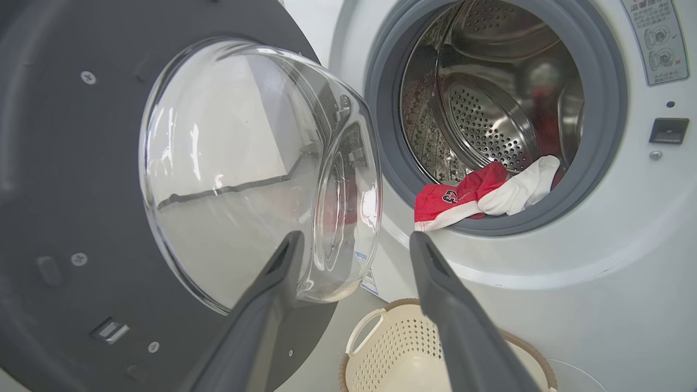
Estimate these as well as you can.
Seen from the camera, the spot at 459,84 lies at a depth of 23.3 inches.
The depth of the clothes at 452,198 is 16.6 inches.
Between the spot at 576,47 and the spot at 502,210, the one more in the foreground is the spot at 576,47.
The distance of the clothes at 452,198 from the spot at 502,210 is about 3.0 inches.
